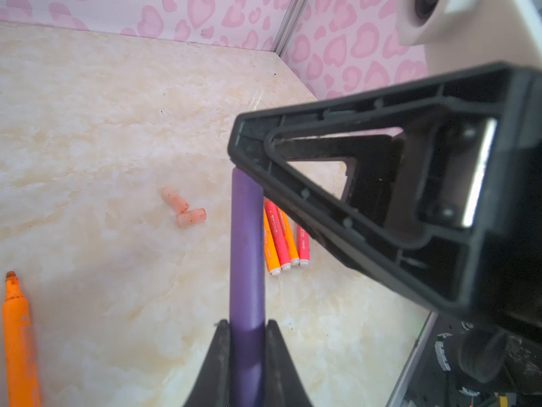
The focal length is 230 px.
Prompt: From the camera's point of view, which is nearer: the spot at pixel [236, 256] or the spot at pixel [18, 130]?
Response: the spot at pixel [236, 256]

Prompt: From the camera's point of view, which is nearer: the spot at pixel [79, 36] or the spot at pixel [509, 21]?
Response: the spot at pixel [509, 21]

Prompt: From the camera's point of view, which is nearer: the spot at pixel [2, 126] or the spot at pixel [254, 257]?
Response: the spot at pixel [254, 257]

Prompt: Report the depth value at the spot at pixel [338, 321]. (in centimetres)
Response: around 31.8 cm

